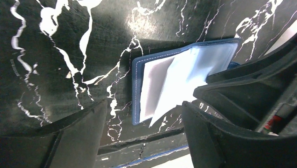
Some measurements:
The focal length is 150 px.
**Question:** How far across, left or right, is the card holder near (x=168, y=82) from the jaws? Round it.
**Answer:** Approximately 3cm to the right.

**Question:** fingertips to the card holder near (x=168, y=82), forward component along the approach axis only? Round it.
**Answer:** Still 4cm.

